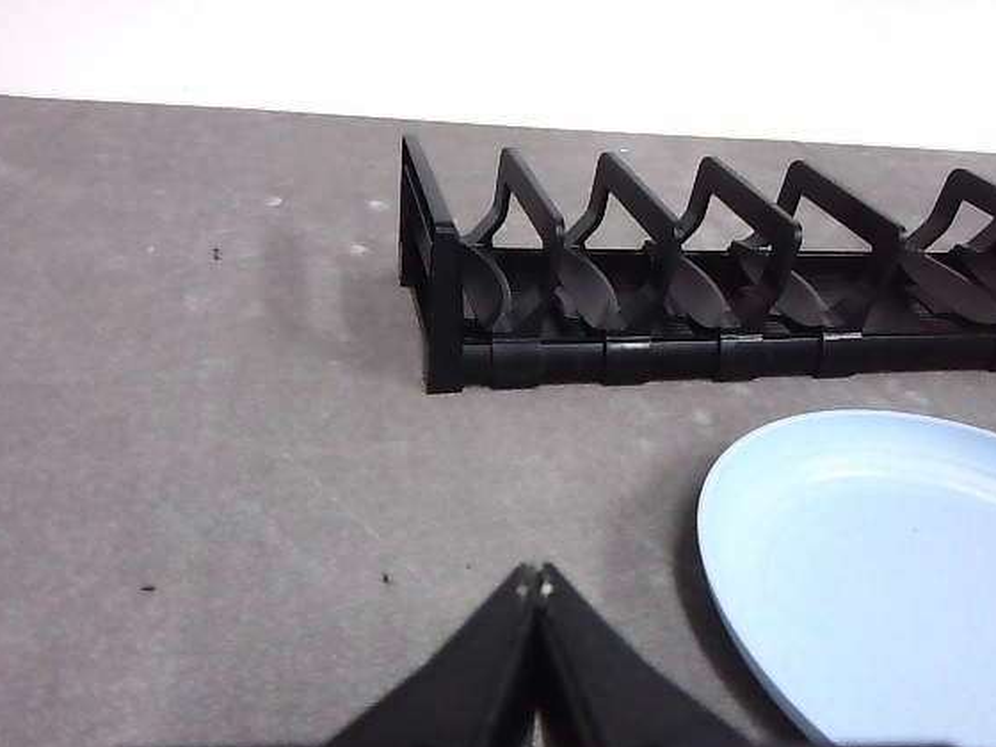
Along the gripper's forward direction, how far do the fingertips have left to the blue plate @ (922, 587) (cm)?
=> 13.9 centimeters forward.
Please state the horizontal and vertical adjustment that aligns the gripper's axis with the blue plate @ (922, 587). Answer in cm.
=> It's 13.9 centimeters to the right and 8.4 centimeters down in the gripper's frame.
